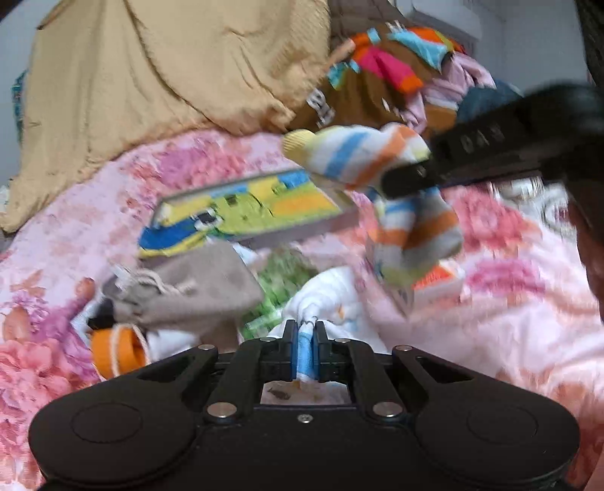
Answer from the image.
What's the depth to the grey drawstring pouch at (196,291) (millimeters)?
~233 mm
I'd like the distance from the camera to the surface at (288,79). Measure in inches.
~29.1 in
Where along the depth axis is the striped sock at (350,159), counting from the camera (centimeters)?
~17.0 cm
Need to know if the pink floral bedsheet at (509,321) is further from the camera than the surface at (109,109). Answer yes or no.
no
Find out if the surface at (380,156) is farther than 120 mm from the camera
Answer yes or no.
yes
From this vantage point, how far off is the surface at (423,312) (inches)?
~11.3 in
